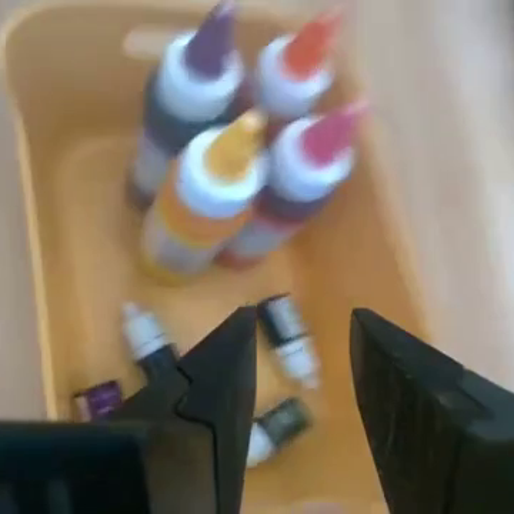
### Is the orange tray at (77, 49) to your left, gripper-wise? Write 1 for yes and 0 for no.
1

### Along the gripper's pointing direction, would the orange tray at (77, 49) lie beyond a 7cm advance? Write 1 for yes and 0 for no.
1

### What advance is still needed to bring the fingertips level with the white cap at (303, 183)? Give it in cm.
Looks like 7.2cm.

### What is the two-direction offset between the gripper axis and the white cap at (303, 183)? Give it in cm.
Go 0.7cm to the right and 2.2cm up.

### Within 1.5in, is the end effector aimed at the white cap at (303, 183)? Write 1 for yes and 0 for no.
1

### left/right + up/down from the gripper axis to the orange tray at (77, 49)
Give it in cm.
You'd move 8.2cm to the left and 7.0cm up.

